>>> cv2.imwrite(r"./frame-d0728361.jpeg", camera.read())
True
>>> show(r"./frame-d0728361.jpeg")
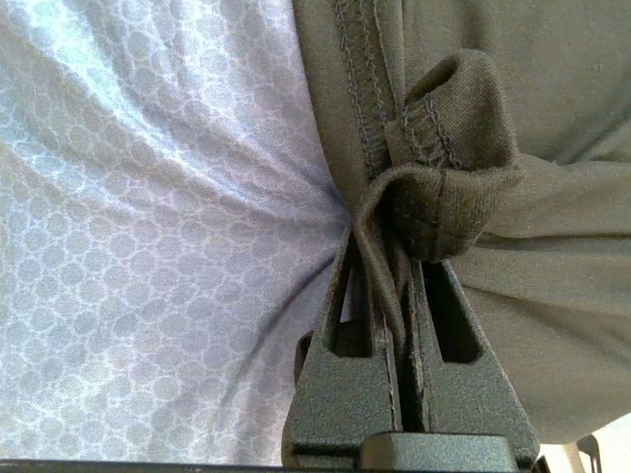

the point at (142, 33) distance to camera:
11.1 cm.
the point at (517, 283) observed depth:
14.3 cm.
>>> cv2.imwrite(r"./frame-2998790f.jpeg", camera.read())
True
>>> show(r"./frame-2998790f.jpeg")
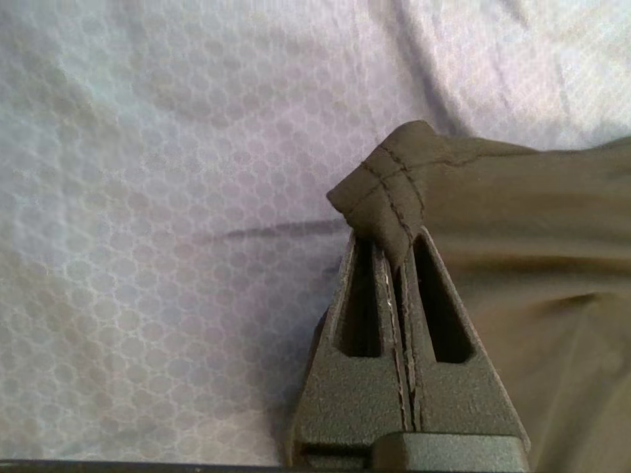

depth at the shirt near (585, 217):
25.4 cm.
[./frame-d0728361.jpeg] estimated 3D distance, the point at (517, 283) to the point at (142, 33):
13.4 cm.
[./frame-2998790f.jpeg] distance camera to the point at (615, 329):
27.0 cm.
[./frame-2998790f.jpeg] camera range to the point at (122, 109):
15.2 cm.
